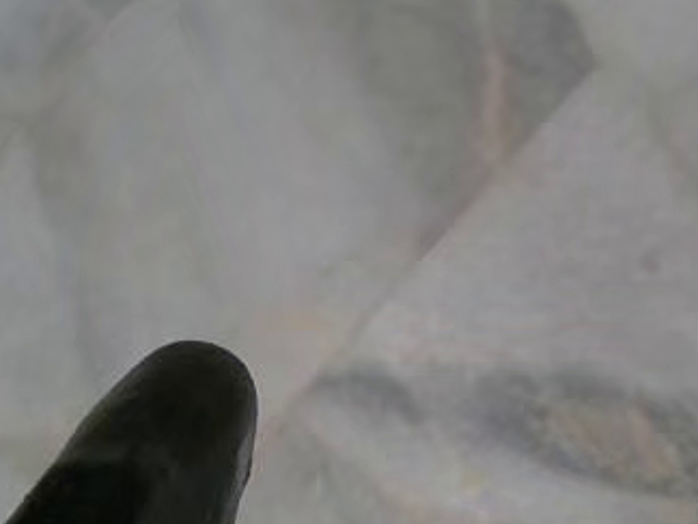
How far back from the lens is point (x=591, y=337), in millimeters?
Approximately 639 mm.

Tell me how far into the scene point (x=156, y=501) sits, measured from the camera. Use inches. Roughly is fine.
Approximately 3 in.

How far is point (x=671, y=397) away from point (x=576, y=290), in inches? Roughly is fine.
Approximately 4 in.

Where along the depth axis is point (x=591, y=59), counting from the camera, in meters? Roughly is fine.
Approximately 0.68 m.

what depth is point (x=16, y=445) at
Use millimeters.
Approximately 772 mm.

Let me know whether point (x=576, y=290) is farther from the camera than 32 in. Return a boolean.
False

